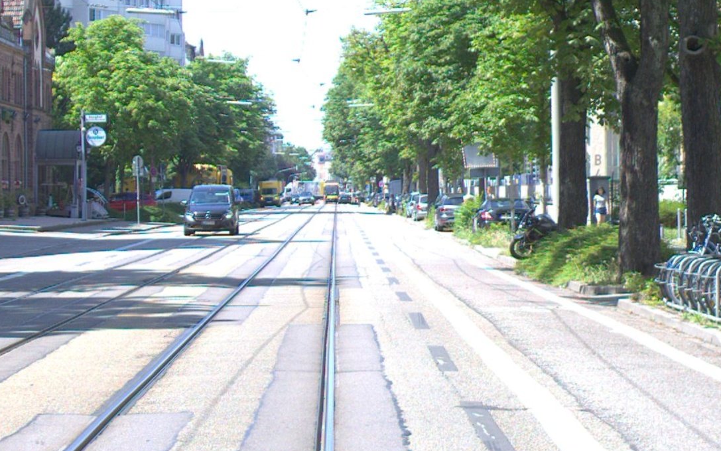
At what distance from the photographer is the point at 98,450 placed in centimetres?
1339

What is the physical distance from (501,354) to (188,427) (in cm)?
696

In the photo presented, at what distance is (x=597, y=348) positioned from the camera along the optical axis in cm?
2176

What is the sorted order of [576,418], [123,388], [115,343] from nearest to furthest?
[576,418], [123,388], [115,343]

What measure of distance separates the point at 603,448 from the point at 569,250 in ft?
96.2

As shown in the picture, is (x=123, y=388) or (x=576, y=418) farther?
(x=123, y=388)

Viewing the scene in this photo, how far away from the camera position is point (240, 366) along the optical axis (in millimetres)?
19236

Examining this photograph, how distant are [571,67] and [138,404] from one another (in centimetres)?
3046

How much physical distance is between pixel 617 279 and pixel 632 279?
0.85ft

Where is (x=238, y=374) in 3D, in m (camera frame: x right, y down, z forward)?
(-0.99, 1.20, 18.46)

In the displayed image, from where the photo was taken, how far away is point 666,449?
13.1 meters

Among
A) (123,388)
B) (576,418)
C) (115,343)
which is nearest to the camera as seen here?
(576,418)

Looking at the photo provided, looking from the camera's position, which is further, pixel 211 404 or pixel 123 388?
pixel 123 388

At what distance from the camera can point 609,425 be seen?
48.5 feet

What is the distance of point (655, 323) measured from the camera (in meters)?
26.8

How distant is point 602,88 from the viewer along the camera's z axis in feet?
144

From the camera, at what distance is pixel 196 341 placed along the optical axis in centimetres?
2259

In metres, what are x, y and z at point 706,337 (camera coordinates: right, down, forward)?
(3.70, 1.18, 24.34)

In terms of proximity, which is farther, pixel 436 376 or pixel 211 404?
pixel 436 376

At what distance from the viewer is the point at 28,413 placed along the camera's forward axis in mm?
15243

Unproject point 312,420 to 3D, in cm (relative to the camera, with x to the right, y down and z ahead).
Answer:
(-32, 126, 1484)

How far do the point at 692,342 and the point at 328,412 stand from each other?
850 centimetres

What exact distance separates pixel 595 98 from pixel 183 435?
34217 millimetres
